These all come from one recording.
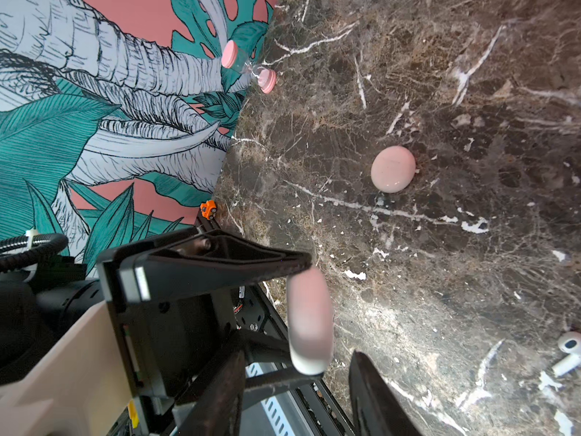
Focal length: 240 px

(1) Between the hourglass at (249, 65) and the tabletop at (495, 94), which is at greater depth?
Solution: The hourglass.
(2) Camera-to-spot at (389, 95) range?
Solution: 31.1 centimeters.
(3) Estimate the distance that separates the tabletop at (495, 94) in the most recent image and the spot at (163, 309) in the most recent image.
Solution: 31.5 centimeters.
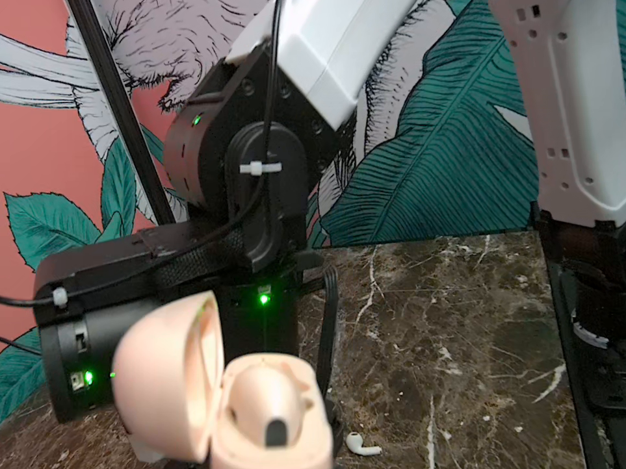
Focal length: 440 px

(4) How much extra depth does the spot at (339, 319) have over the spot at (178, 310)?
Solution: 51.4 centimeters.
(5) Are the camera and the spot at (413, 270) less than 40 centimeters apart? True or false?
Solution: False.
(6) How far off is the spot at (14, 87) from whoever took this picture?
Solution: 69.9 centimeters.
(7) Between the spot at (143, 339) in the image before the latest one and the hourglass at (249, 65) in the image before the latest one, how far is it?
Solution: 49.7 centimeters.
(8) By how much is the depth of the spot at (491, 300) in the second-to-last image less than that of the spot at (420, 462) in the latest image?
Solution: 19.2 centimeters.
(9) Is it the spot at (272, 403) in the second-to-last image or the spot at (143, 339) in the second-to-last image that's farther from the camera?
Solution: The spot at (272, 403) in the second-to-last image.
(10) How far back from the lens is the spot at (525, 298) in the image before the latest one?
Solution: 19.0 centimeters.
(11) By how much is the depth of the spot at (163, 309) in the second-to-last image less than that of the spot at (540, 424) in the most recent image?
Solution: 27.6 centimeters.
